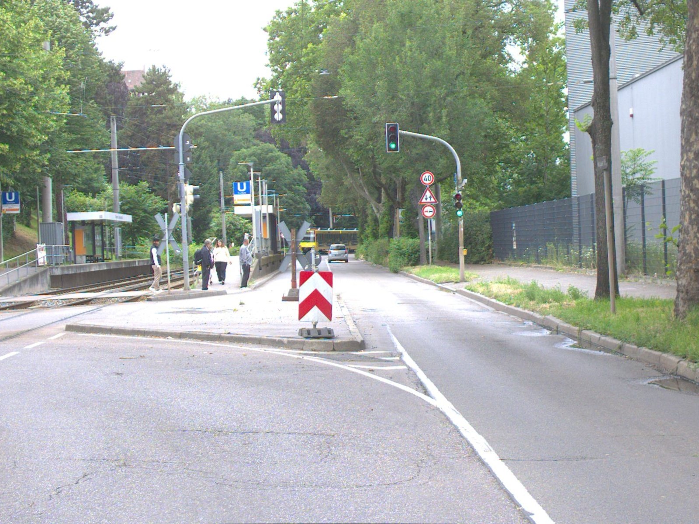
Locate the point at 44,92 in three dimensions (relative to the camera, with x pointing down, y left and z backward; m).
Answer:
(-6.79, 12.31, -60.17)

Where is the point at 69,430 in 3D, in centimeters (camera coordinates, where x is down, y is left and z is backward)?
(135, 225, -1201)

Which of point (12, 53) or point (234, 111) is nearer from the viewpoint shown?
point (234, 111)

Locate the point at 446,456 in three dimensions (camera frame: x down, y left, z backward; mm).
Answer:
(1390, -693, -10743)

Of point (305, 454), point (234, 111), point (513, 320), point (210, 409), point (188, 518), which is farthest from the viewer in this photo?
point (234, 111)

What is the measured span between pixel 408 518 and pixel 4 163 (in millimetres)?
55454

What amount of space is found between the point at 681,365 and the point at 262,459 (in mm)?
8775

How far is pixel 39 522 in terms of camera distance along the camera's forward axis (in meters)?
8.10

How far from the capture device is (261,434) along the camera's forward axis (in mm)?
11944

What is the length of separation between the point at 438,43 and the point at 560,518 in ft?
197

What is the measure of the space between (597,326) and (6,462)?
50.7 ft

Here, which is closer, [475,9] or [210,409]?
[210,409]

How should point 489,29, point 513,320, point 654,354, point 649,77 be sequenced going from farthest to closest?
1. point 489,29
2. point 649,77
3. point 513,320
4. point 654,354

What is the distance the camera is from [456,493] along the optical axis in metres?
9.22

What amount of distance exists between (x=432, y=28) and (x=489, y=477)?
58.6 m

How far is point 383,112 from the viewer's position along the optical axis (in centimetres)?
6671

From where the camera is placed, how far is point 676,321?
71.8 ft

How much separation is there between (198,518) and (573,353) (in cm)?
1377

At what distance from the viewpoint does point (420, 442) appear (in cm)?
1155

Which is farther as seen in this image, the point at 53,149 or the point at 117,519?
the point at 53,149

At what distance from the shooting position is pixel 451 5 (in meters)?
68.1

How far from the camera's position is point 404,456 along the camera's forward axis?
1079 cm

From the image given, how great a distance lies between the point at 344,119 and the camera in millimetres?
77033
